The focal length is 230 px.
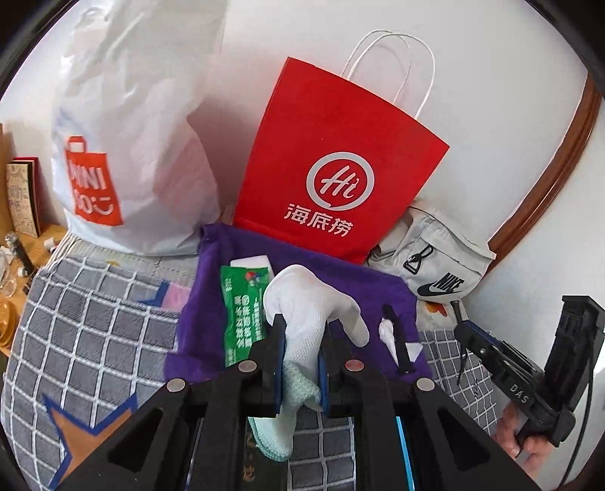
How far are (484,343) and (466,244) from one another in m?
0.299

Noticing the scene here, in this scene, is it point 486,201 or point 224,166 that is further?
point 486,201

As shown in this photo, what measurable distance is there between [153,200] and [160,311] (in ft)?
0.432

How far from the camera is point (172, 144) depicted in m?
0.159

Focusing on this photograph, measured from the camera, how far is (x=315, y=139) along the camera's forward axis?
0.229 m

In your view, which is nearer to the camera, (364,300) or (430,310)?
(364,300)

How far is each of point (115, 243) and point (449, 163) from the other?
590mm

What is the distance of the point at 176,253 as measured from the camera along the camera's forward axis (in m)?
0.277

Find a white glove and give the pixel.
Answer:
(306, 306)

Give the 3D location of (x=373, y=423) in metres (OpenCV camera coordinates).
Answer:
(0.020, 0.043, 0.048)

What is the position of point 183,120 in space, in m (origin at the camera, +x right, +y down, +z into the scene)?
(-0.098, -0.121, 0.153)

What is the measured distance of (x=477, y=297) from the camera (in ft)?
1.951

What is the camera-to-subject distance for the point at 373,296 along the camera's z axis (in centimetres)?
38.9

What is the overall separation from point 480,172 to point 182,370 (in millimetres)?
635

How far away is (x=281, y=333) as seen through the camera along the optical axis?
0.102m

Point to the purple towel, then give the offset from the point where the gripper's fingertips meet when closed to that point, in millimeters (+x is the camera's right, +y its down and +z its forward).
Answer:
(324, 267), offset (41, -26, 232)

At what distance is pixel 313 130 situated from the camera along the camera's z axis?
8.71 inches

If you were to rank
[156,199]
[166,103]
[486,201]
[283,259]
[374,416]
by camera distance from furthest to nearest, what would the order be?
[486,201]
[283,259]
[156,199]
[166,103]
[374,416]

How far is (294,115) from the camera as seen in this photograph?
208 millimetres
